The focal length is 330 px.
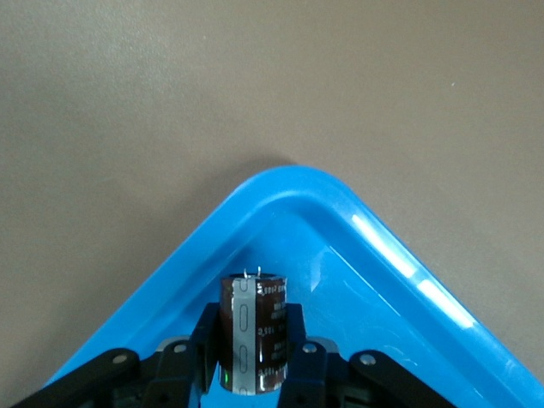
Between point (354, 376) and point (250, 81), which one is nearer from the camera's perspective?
point (354, 376)

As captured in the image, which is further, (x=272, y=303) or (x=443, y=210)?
(x=443, y=210)

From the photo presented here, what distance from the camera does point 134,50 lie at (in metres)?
0.17

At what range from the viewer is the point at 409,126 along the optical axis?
0.18 metres

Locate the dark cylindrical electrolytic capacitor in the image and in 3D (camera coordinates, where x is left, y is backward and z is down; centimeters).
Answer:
[254,330], at (0.7, -13.3, 5.1)

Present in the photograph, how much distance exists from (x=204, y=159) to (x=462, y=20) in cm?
15.4

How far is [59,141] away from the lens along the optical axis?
0.554 feet

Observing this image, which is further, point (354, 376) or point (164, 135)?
point (164, 135)

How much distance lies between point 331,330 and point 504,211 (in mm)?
116

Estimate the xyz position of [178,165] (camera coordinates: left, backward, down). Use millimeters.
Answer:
(49, -172, -20)

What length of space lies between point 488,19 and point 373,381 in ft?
0.62

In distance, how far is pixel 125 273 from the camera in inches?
6.88

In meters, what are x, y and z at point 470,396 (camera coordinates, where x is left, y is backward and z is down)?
(-0.112, -0.184, 0.109)

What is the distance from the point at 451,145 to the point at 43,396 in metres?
0.20

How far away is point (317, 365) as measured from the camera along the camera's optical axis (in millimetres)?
106

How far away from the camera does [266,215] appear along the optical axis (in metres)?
0.16

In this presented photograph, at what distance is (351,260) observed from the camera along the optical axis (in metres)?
0.17

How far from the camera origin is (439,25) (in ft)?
0.57
